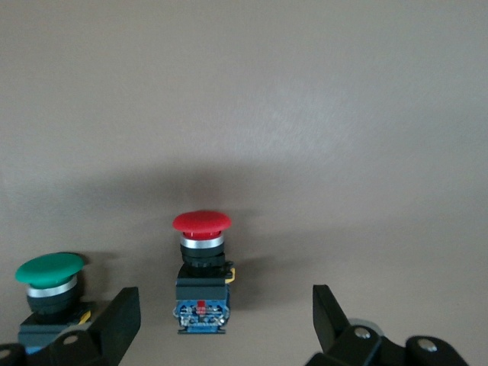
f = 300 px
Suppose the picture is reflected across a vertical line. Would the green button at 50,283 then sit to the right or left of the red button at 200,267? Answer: Right.
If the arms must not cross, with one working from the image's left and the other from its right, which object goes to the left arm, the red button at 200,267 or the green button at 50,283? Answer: The green button.
